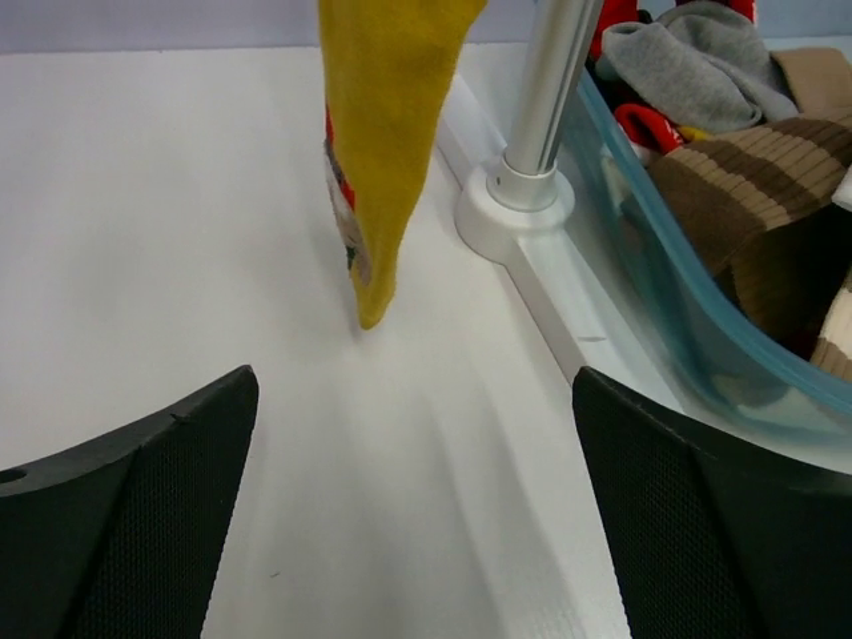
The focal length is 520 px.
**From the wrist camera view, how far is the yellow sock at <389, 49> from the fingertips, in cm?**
8.6 centimetres

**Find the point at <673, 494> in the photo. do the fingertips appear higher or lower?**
higher

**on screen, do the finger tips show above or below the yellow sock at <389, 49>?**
below

